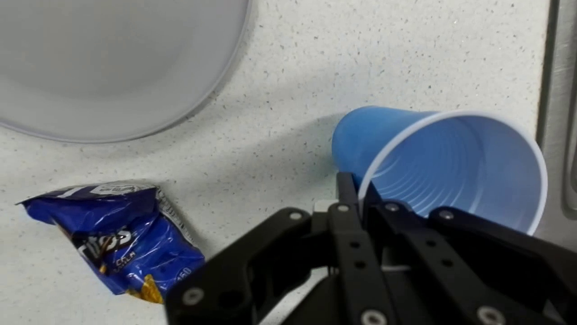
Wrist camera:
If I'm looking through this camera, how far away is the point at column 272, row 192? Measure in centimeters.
32.2

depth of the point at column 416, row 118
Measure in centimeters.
14.5

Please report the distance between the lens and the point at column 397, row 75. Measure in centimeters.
27.9

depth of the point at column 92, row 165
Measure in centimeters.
29.4

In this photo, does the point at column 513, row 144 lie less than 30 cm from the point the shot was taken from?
Yes

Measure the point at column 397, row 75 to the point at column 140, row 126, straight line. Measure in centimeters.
21.9

